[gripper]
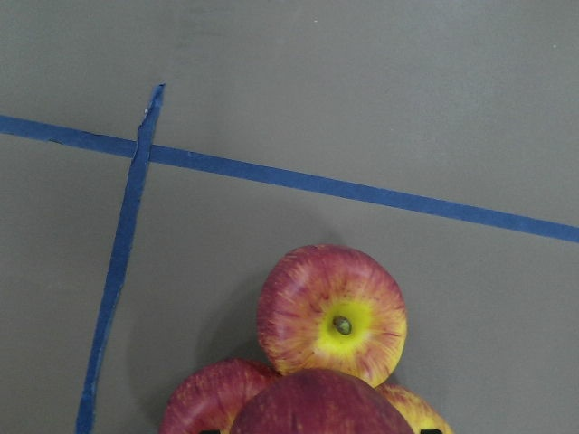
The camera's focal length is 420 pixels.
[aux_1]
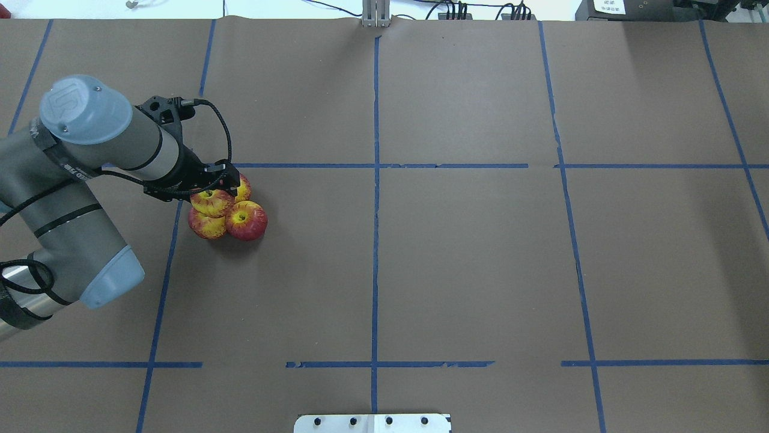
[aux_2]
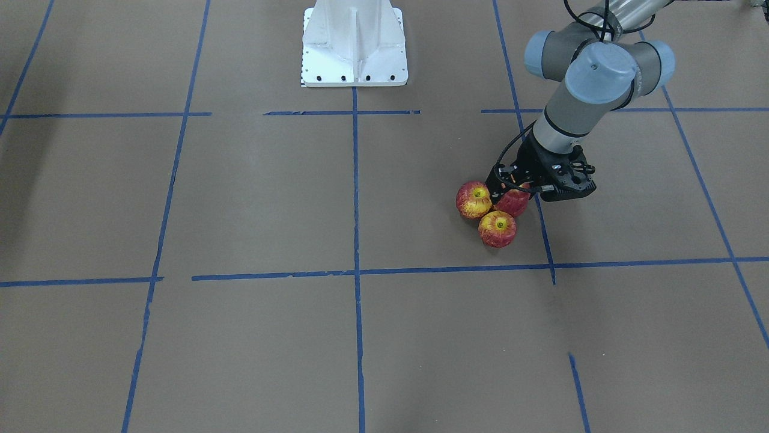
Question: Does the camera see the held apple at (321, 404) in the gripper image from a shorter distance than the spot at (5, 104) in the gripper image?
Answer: Yes.

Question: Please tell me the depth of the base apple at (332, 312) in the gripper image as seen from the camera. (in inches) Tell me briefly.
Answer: About 7.2 inches from the camera.

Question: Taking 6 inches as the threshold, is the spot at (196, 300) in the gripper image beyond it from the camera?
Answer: Yes.

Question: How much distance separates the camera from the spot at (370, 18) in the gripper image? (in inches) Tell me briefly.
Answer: About 9.9 inches.

